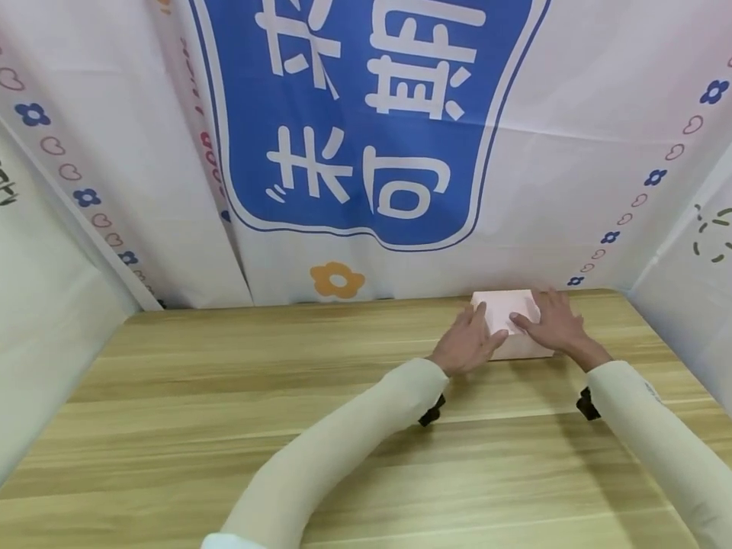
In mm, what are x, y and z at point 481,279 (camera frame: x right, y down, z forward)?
(226, 12, 702)

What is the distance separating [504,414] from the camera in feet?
1.722

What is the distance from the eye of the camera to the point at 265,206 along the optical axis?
62.0 centimetres

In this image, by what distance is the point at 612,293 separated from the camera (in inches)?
28.23

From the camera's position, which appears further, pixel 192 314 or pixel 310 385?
pixel 192 314

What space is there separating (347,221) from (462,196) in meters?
0.192

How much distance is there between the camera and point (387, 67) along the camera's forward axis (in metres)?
0.432

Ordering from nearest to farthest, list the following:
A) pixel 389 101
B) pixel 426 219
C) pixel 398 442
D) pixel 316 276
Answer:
1. pixel 389 101
2. pixel 398 442
3. pixel 426 219
4. pixel 316 276

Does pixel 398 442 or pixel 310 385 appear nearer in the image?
pixel 398 442

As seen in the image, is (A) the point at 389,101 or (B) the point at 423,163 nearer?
(A) the point at 389,101

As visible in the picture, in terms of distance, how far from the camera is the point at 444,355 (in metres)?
0.494

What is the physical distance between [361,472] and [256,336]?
32.8cm

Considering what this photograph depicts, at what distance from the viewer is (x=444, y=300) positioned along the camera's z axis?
29.35 inches

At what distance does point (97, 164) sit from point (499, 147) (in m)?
0.583

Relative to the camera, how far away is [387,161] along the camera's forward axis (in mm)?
506

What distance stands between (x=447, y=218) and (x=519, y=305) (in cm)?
22.1

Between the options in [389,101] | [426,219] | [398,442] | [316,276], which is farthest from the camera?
[316,276]

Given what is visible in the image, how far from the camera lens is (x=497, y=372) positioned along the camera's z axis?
58.1cm

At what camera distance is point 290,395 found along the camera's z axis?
58.4 cm

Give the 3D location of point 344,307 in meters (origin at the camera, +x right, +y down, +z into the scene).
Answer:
(-0.042, 0.072, 0.743)

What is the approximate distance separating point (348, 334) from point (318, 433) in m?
0.330

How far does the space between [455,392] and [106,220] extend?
0.652m

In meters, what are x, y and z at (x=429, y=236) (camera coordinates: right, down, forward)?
(0.106, -0.071, 0.603)
